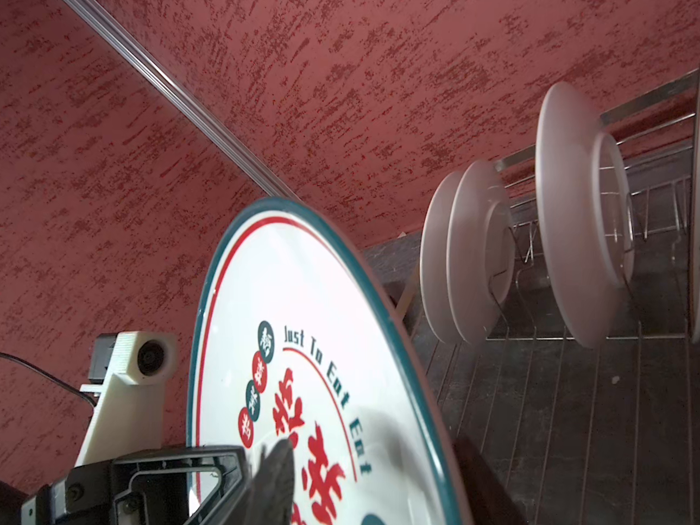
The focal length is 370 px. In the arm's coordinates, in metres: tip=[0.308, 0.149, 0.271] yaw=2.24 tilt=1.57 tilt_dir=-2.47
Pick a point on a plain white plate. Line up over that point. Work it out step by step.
Plain white plate: pixel (439, 212)
Where the gripper would land: (379, 471)
Gap right in the picture: about 0.025 m
Gap up in the picture: about 0.270 m
Picture right, in the arm's axes = (cos(yaw), sin(yaw)) = (cos(2.24), sin(2.24)) = (-0.620, 0.784)
Picture up, in the arm's axes = (-sin(yaw), cos(yaw)) = (-0.784, -0.620)
Move = gap right * picture right + gap up * picture up = 0.025 * (-0.620, 0.784) + 0.270 * (-0.784, -0.620) = (-0.227, -0.148) m
New position = tip + move = (0.308, 0.149) + (-0.227, -0.148) = (0.081, 0.001) m
Length of the move = sqrt((-0.227)^2 + (-0.148)^2) = 0.271 m
Lined up to begin with (within 0.02 m)? 0.271 >= 0.02, so no
